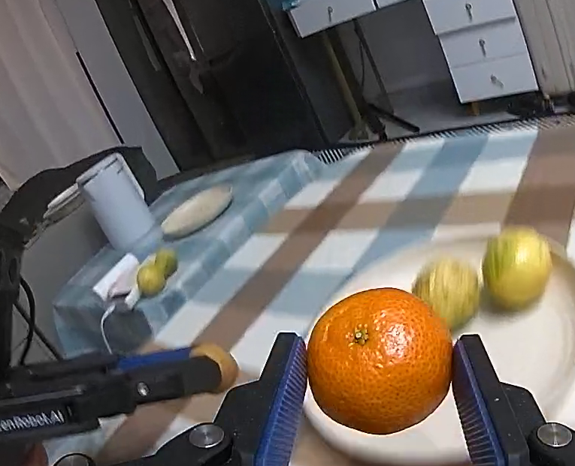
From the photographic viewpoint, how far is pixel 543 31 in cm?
155.8

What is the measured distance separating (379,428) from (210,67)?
298.0 centimetres

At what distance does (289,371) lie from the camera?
0.104 metres

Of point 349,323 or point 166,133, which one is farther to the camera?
point 166,133

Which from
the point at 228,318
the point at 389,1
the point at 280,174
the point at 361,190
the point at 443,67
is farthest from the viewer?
the point at 443,67

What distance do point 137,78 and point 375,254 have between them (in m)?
3.438

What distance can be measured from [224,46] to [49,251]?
68.96 inches

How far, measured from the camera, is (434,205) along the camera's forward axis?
1.658 feet

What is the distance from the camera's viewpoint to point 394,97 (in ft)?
9.153

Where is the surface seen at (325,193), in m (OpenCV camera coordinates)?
(0.056, -0.058, 0.676)

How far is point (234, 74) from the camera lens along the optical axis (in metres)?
2.722

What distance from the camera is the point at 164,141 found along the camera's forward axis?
370.9cm

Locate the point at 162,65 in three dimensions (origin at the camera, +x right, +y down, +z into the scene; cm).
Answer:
(-96.1, -121.6, 317.1)

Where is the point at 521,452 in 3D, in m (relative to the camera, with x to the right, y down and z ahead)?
(0.038, 0.038, 0.065)

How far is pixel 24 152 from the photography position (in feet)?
11.000

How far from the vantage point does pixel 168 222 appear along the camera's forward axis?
1.204 meters

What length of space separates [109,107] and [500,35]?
3.172m

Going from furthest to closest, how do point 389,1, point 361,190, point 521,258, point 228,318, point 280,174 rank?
point 389,1 > point 280,174 > point 361,190 > point 228,318 > point 521,258

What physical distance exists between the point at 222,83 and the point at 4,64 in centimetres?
208.0

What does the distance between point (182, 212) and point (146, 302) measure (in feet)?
1.295

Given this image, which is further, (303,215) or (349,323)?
(303,215)

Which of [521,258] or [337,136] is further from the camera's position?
[337,136]

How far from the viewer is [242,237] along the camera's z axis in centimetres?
104.1
